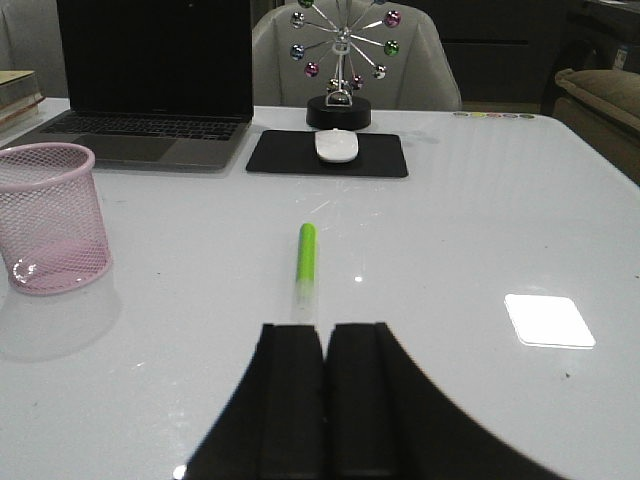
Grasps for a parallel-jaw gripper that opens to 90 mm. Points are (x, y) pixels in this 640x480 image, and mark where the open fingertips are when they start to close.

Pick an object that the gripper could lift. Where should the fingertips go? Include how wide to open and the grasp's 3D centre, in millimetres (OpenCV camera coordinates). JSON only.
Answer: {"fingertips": [[287, 256], [326, 257]], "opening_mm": 36, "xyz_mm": [-9, 26, 451]}

